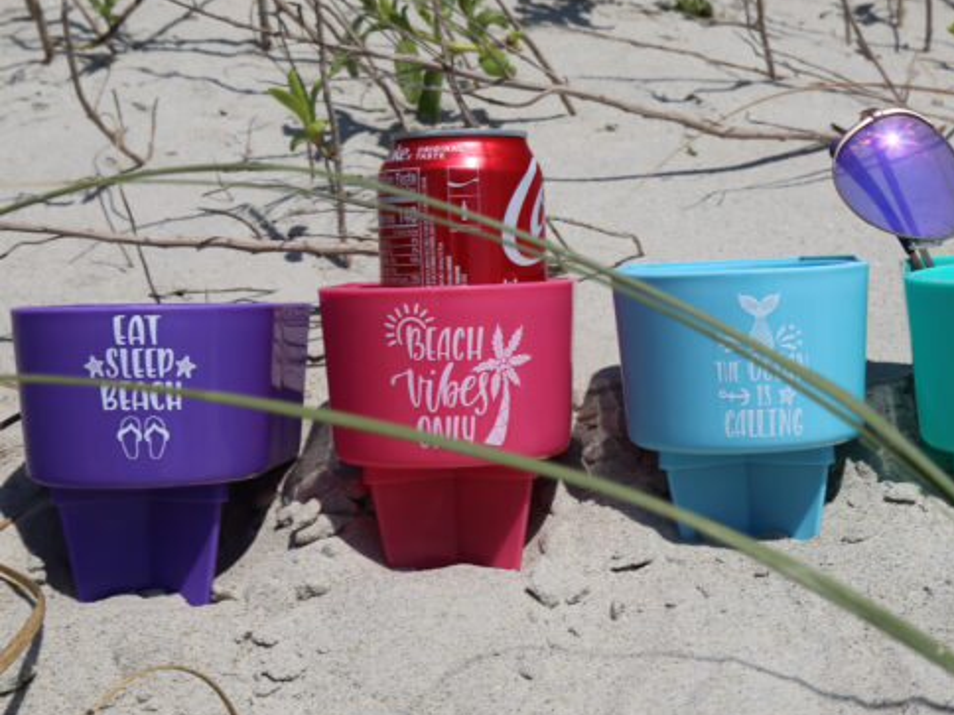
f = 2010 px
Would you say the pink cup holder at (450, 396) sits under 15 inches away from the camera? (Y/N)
N.
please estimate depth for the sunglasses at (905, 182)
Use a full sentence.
The sunglasses at (905, 182) have a depth from the camera of 33.2 inches.
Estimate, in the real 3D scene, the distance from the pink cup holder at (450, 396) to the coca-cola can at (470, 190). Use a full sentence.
The direct distance between the pink cup holder at (450, 396) and the coca-cola can at (470, 190) works out to 3.2 inches.
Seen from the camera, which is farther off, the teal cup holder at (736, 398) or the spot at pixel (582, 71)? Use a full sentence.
As for the teal cup holder at (736, 398) and the spot at pixel (582, 71), the farther away is the spot at pixel (582, 71).
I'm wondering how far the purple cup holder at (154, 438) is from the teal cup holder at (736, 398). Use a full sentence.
The segment joining the teal cup holder at (736, 398) and the purple cup holder at (154, 438) has a length of 8.8 inches.
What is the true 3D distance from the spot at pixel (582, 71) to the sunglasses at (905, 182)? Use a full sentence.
The real-world distance between the spot at pixel (582, 71) and the sunglasses at (905, 182) is approximately 13.5 inches.
